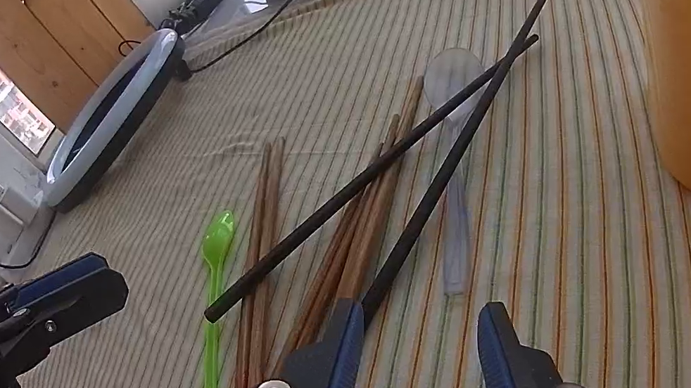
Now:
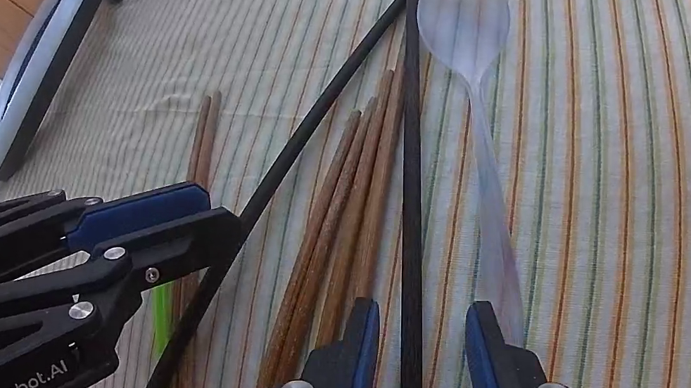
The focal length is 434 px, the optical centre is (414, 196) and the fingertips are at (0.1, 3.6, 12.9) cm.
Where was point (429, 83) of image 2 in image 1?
[428, 125]
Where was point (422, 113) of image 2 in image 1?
[424, 143]
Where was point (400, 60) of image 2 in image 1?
[409, 111]
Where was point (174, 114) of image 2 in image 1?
[239, 156]
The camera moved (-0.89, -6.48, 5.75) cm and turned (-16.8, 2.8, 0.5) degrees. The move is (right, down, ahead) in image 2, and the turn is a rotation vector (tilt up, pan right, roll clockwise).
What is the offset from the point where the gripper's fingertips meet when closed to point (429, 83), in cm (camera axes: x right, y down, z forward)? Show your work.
In image 1: (428, 125)
Lens distortion: small
Without the rotation = (428, 125) rotated by (16.8, -2.8, -0.5) degrees = (406, -17)
Shift in y = -17 - 83 = -100 px
Pixels from centre = -17 - 196 = -213 px
Depth = (focal length * move down - pixels from centre * move ahead) / shift = (434 * (-6.48) - (-213) * 5.75) / (-100) = (-2812.32 - (-1224.75)) / (-100) = -1587.57 / (-100) = 15.9 cm
Right of the camera = (x - centre x) * depth / focal length = (429 - 414) * 15.9 / 434 = 0.5 cm
Down from the camera = (y - centre y) * depth / focal length = (83 - 196) * 15.9 / 434 = -4.1 cm
From the fingertips = (right, down, depth) - fingertips = (0.5, -4.1, 15.9) - (0.1, 3.6, 12.9) = (0.4, -7.7, 3.0) cm
Is that point where the fingertips would close? no
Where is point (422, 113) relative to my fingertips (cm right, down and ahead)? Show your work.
In image 1: (424, 143)
Lens distortion: small
Without the rotation = (424, 143) rotated by (16.8, -2.8, -0.5) degrees = (401, 5)
Shift in y = 5 - 113 = -108 px
Pixels from centre = 5 - 196 = -191 px
Depth = (focal length * move down - pixels from centre * move ahead) / shift = (434 * (-6.48) - (-191) * 5.75) / (-108) = (-2812.32 - (-1098.25)) / (-108) = -1714.07 / (-108) = 15.9 cm
Right of the camera = (x - centre x) * depth / focal length = (422 - 414) * 15.9 / 434 = 0.3 cm
Down from the camera = (y - centre y) * depth / focal length = (113 - 196) * 15.9 / 434 = -3.0 cm
From the fingertips = (right, down, depth) - fingertips = (0.3, -3.0, 15.9) - (0.1, 3.6, 12.9) = (0.2, -6.6, 3.0) cm
Is that point where the fingertips would close? no
